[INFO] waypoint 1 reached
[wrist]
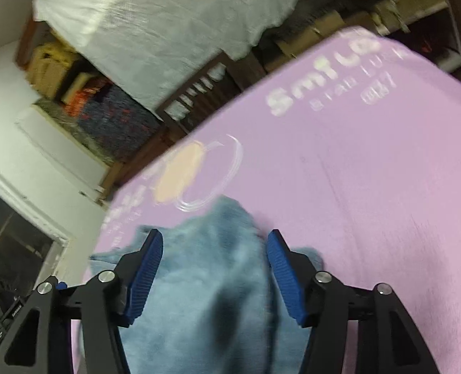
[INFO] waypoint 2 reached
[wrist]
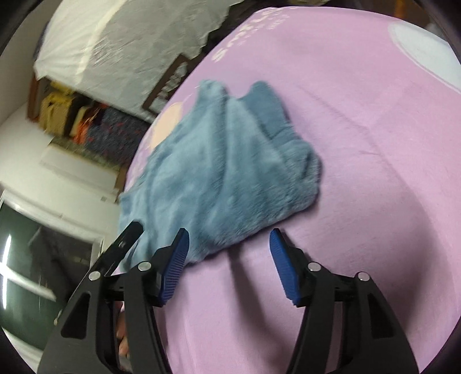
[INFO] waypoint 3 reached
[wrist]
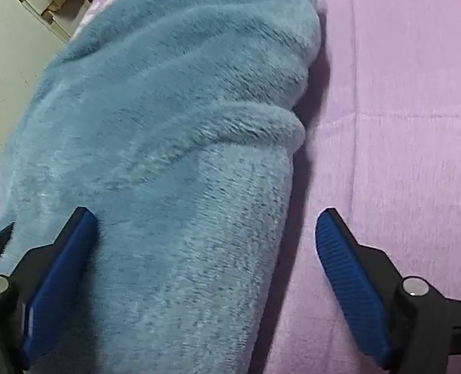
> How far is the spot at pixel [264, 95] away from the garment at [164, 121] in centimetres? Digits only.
3.8
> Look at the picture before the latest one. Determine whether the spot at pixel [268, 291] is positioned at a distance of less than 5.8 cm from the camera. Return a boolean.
false
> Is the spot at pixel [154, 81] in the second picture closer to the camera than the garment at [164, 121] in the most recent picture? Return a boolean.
false
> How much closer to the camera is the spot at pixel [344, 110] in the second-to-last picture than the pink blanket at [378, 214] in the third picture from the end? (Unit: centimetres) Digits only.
4.4
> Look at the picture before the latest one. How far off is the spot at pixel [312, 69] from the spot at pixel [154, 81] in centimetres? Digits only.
102.6
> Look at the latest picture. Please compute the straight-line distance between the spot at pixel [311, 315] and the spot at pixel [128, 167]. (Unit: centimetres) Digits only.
8.6
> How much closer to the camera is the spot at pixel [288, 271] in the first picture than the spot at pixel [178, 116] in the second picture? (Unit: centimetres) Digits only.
33.7
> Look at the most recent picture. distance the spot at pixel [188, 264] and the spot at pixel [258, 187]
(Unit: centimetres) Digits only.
3.3
